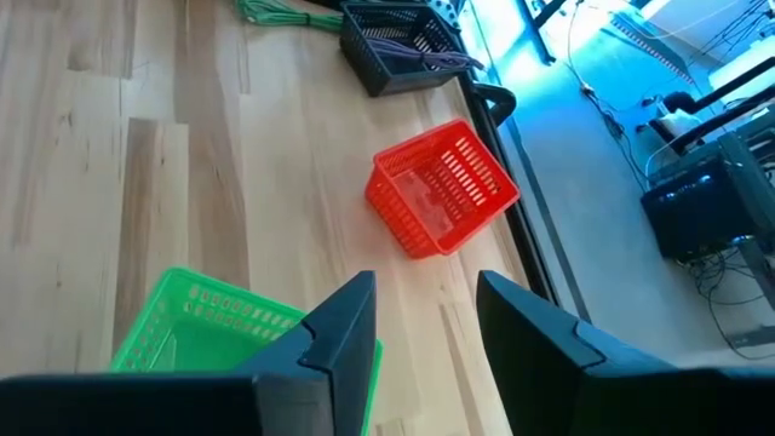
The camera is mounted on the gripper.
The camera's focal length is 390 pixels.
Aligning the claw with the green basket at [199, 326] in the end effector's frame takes 5.8 inches left and 4.4 inches down.
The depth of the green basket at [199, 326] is 10.8 inches.
